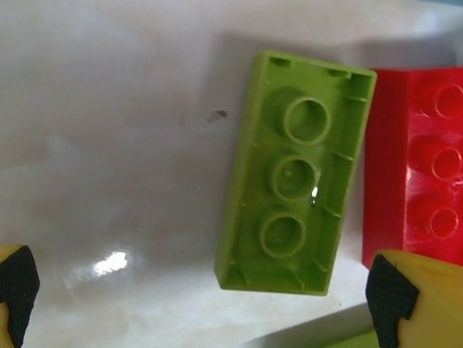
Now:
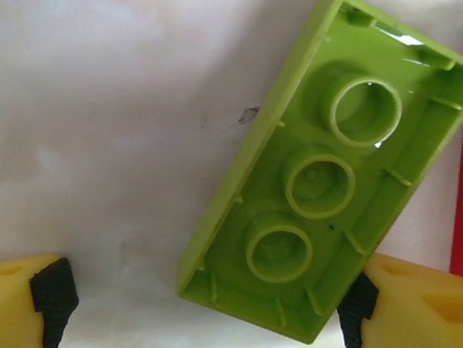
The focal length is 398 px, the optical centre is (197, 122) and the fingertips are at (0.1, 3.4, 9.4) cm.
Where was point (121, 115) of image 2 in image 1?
[120, 113]
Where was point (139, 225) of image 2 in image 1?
[127, 204]
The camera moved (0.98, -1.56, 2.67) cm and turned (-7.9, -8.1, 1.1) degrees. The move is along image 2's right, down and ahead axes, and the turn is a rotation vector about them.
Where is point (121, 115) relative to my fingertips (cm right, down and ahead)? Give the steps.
Match in image 1: (120, 113)
Lens distortion: small
Corrected for the turn = (120, 113) rotated by (7.9, 8.1, -1.1) degrees = (176, 59)
Parallax in y = 59 − 115 = -56 px
Pixels from centre = 59 − 122 = -63 px
Depth = (focal length × move down − pixels from centre × move ahead) ÷ parallax = (398 × (-1.56) − (-63) × 2.67) ÷ (-56) = (-620.88 − (-168.21)) ÷ (-56) = -452.67 ÷ (-56) = 8.1 cm
Right of the camera = (x − centre x) × depth ÷ focal length = (121 − 197) × 8.1 ÷ 398 = -1.5 cm
Down from the camera = (y − centre y) × depth ÷ focal length = (115 − 122) × 8.1 ÷ 398 = -0.1 cm
Offset = (right, down, depth) − fingertips = (-1.5, -0.1, 8.1) − (0.1, 3.4, 9.4) = (-1.6, -3.5, -1.3) cm
Would closing now pinch that exact spot? no
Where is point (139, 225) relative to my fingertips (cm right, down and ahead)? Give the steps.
Match in image 1: (127, 204)
Lens distortion: small
Corrected for the turn = (127, 204) rotated by (7.9, 8.1, -1.1) degrees = (186, 148)
Parallax in y = 148 − 225 = -77 px
Pixels from centre = 148 − 122 = 26 px
Depth = (focal length × move down − pixels from centre × move ahead) ÷ parallax = (398 × (-1.56) − 26 × 2.67) ÷ (-77) = (-620.88 − 69.42) ÷ (-77) = -690.3 ÷ (-77) = 9.0 cm
Right of the camera = (x − centre x) × depth ÷ focal length = (139 − 197) × 9.0 ÷ 398 = -1.3 cm
Down from the camera = (y − centre y) × depth ÷ focal length = (225 − 122) × 9.0 ÷ 398 = 2.3 cm
Offset = (right, down, depth) − fingertips = (-1.3, 2.3, 9.0) − (0.1, 3.4, 9.4) = (-1.4, -1.1, -0.4) cm
Would closing now pinch that exact spot? maybe
